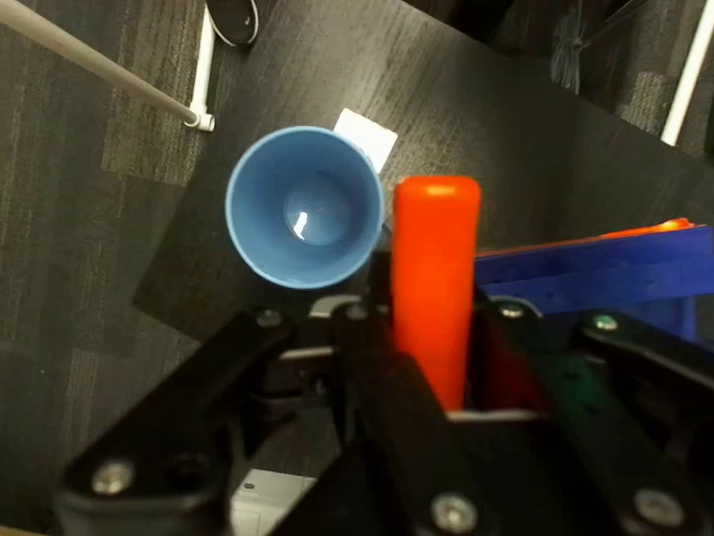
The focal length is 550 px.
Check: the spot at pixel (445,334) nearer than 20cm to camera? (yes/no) Yes
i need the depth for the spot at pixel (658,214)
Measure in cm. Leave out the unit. 47.4
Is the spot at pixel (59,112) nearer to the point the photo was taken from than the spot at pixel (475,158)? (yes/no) No
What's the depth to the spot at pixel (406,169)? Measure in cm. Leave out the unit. 47.3
